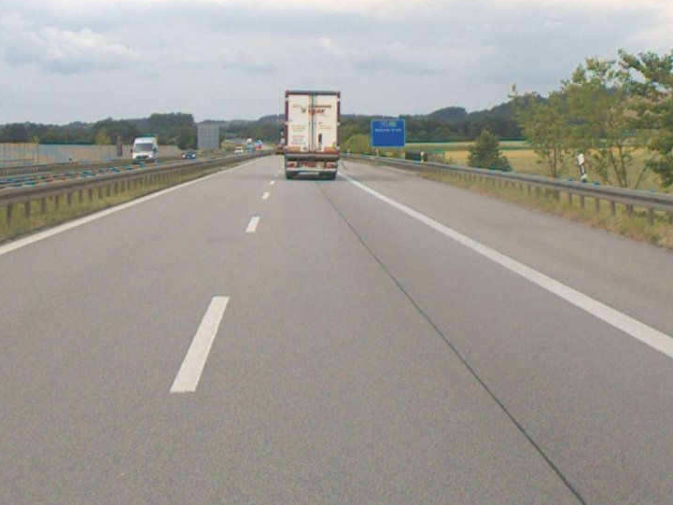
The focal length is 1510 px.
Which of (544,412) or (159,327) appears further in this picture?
(159,327)

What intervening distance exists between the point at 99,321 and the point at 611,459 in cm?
658

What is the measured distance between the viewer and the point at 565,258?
21294 millimetres

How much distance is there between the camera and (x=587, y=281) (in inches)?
697

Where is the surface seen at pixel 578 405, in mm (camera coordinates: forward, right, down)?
(9124, 1441, 867)

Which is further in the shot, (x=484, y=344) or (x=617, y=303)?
(x=617, y=303)

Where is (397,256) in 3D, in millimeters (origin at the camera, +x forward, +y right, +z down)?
(21124, 843, 48)

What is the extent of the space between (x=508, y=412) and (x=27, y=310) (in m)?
6.43

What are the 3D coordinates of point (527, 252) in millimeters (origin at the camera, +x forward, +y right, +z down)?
(22796, 2869, -9)

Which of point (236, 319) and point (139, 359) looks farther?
point (236, 319)

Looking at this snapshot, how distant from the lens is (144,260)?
19.8m

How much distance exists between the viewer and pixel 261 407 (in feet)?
29.5

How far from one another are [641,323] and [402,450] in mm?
6300

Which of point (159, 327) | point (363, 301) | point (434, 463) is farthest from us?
point (363, 301)

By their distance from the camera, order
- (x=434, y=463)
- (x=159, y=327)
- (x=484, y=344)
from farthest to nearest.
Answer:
(x=159, y=327)
(x=484, y=344)
(x=434, y=463)

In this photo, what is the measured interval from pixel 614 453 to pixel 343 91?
62471 mm

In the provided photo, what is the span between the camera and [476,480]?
7.06 m

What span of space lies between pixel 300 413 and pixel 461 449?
1.38 metres

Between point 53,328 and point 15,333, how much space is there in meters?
0.40

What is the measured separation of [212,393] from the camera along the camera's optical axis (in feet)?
31.0

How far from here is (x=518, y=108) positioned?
243ft

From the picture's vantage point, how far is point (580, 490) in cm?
692

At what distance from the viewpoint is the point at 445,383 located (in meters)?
9.92
